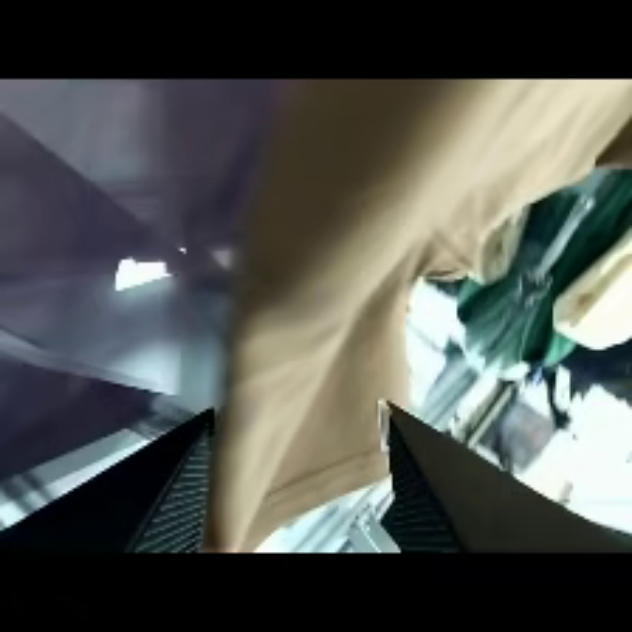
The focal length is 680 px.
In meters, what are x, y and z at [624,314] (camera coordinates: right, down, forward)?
(0.379, -0.014, 0.776)

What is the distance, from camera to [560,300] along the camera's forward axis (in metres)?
0.761

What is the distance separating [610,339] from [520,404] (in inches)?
89.53

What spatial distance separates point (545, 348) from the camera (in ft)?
2.628

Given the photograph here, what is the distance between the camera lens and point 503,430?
3079mm

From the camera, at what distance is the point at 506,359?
836 mm

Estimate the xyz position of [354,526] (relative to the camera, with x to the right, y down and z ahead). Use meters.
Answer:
(0.048, 0.163, 0.551)

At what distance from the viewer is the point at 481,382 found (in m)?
0.846

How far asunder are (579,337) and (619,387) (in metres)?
0.885

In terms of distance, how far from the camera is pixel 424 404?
2.166ft

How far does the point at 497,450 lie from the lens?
314.6cm

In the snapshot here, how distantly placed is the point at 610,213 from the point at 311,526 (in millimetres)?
469

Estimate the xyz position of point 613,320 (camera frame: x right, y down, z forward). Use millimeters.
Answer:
(365, -8, 773)

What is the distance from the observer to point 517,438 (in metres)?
3.058

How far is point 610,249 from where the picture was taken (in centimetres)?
72.4
